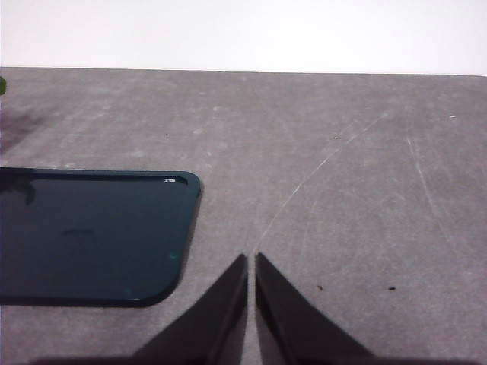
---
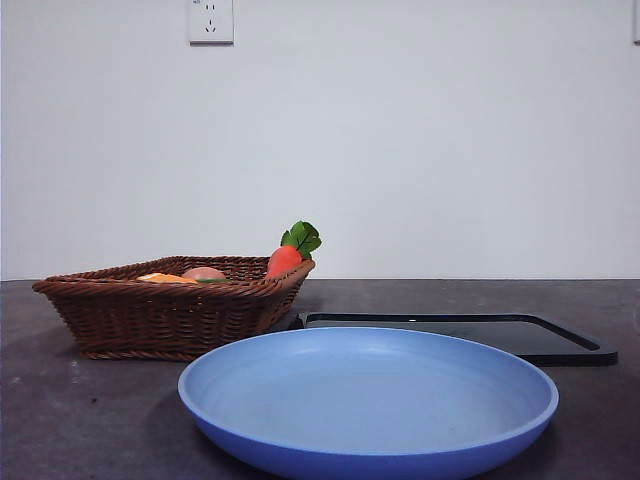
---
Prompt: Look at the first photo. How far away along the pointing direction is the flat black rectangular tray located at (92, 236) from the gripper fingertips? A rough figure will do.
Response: about 152 mm

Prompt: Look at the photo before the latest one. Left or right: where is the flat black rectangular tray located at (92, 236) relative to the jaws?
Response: left

